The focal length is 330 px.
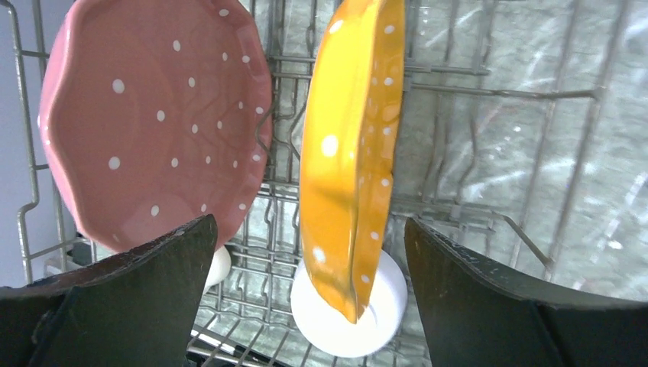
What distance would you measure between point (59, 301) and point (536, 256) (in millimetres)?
333

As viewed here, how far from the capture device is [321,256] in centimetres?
13.4

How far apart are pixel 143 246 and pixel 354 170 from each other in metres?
0.073

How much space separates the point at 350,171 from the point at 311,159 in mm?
17

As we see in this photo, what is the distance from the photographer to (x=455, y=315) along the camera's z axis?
0.093 metres

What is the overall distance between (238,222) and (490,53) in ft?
0.824

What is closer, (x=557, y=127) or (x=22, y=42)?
(x=557, y=127)

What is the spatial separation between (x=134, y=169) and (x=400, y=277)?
233 mm

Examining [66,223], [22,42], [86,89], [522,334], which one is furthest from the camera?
[66,223]

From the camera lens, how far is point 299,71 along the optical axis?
0.300 meters

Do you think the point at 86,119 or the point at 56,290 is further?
the point at 86,119

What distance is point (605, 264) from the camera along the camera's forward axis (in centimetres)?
27.8

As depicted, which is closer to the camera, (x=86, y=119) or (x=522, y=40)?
(x=86, y=119)

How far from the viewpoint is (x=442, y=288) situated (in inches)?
4.01

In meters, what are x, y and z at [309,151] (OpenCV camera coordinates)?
(-0.005, -0.013, 0.124)

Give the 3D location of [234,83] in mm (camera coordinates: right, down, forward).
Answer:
(-72, -83, 267)

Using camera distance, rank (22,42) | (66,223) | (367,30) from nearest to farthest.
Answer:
1. (367,30)
2. (22,42)
3. (66,223)

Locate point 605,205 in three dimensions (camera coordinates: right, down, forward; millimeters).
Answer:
(232, 16, 268)

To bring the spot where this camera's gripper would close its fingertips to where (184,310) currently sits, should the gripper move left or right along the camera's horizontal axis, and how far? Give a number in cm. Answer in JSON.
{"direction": "left", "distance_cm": 4.3}

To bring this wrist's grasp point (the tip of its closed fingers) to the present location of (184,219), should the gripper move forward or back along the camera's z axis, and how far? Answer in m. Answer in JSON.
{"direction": "forward", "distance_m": 0.089}

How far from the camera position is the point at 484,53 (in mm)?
263

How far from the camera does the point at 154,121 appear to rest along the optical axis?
199 millimetres

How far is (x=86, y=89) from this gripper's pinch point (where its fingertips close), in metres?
0.119

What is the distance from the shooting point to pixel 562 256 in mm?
285

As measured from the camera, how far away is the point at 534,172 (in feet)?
0.901

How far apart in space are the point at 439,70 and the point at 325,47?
0.578 ft

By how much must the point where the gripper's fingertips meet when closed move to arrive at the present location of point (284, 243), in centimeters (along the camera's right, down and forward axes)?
(-3.4, 4.3, 19.5)
